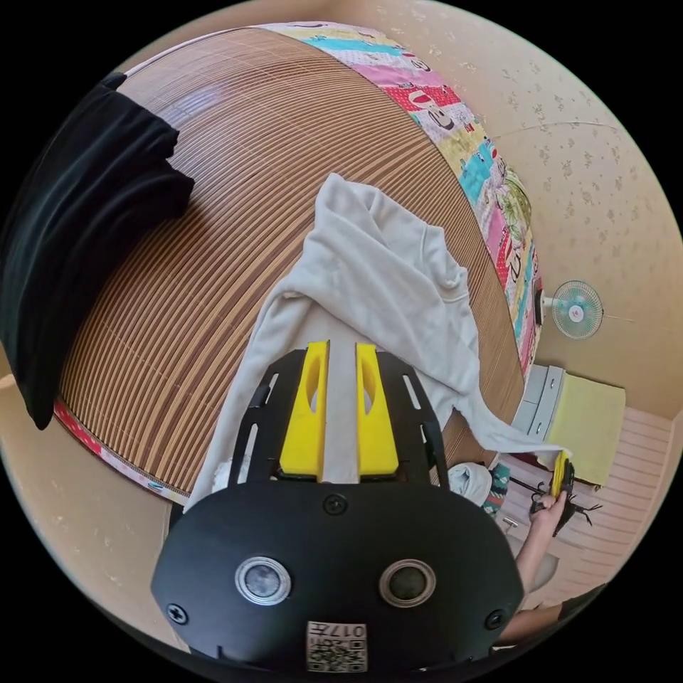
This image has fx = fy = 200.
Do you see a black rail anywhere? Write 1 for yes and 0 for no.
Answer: 0
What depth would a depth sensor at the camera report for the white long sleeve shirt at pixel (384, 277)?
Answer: 0.267 m
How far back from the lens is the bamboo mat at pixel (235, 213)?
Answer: 0.175 m
